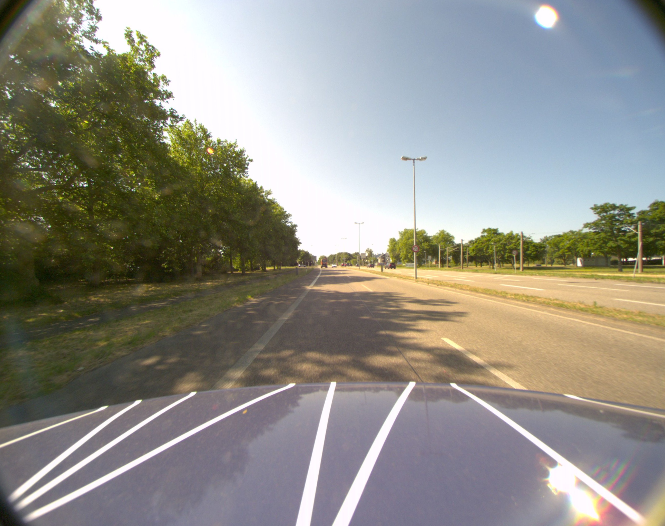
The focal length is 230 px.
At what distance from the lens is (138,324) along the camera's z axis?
7418mm

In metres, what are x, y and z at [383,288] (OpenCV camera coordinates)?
(3.18, 1.43, 14.86)

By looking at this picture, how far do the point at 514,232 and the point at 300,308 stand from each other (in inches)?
2366

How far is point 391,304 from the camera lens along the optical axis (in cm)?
918

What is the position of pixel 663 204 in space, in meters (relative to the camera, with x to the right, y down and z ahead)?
(53.67, -9.90, 38.07)

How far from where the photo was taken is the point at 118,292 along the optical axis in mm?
17170

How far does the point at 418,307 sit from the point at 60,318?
13.5m

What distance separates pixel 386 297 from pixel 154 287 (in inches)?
830

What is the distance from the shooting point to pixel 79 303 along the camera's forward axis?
1222 cm

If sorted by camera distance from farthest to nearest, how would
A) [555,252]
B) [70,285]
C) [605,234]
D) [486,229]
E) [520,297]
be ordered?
[555,252] > [486,229] > [605,234] > [70,285] > [520,297]

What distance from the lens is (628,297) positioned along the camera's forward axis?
1077 centimetres

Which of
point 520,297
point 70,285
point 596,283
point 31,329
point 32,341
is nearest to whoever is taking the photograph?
point 32,341

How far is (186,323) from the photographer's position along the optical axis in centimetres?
664

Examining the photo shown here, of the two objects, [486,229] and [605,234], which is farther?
[486,229]

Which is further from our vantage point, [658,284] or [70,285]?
[70,285]

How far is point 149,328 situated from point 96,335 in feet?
4.26

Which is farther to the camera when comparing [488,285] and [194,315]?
[488,285]

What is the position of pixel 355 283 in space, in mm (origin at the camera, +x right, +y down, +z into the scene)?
(1736, 1429, 18508)

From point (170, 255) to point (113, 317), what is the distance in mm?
19180

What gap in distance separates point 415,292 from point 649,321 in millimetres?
7354

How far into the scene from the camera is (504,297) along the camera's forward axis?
9965mm

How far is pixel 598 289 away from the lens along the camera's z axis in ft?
45.7

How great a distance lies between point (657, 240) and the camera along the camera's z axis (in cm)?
4276
